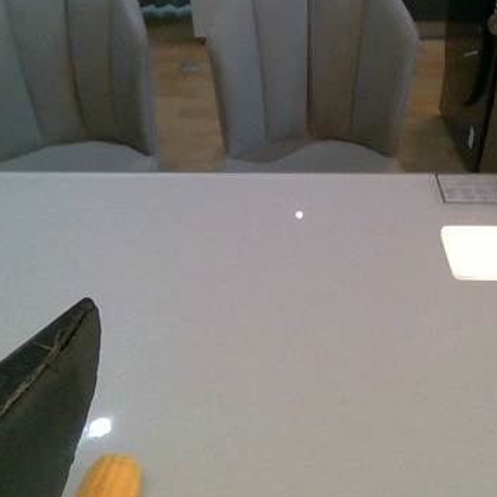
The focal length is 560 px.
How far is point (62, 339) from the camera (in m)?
0.09
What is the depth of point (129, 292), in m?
0.63
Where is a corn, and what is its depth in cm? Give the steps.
Location: (104, 492)
Edges: (77, 490), (140, 490)
Span in pixels = 140 - 77 = 63 px
Real span ≈ 4.4 cm
Distance = focal length · real span / span in pixels = 560 · 4.4 / 63 = 39.1 cm
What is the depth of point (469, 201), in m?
0.78
